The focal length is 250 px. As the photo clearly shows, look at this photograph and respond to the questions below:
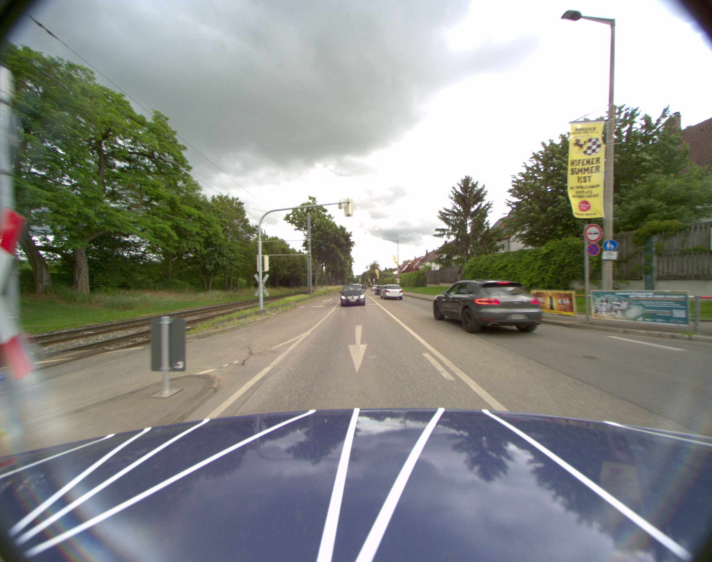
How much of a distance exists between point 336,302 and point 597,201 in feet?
59.5

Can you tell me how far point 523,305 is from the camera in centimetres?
559

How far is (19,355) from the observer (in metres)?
7.65

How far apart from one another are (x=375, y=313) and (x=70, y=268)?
22.7 meters

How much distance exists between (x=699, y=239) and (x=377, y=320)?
12.2 metres

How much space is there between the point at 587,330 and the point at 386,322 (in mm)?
6365

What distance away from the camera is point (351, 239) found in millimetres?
38413

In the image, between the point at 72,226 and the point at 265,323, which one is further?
the point at 72,226

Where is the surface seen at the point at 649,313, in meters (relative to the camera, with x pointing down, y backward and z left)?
(0.80, -6.81, -7.95)

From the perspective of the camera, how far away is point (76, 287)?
17.3 m

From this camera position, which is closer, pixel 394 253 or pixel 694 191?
pixel 694 191

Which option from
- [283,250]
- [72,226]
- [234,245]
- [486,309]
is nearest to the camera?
[486,309]

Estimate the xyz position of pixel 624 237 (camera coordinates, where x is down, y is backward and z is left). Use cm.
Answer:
(-198, -1080, -1153)

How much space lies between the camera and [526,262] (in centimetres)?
1612

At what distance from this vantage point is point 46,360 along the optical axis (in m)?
6.53

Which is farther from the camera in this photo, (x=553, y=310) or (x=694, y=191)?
(x=694, y=191)

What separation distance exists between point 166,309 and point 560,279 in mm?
25942

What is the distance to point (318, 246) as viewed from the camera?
116 feet

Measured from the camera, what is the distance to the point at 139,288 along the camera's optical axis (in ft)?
73.1

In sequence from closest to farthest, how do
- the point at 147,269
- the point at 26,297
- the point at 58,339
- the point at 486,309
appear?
the point at 486,309, the point at 58,339, the point at 26,297, the point at 147,269

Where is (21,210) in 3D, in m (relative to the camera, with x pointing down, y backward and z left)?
(-3.54, -12.06, 16.21)

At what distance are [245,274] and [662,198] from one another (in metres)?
49.2

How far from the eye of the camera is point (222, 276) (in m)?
37.5
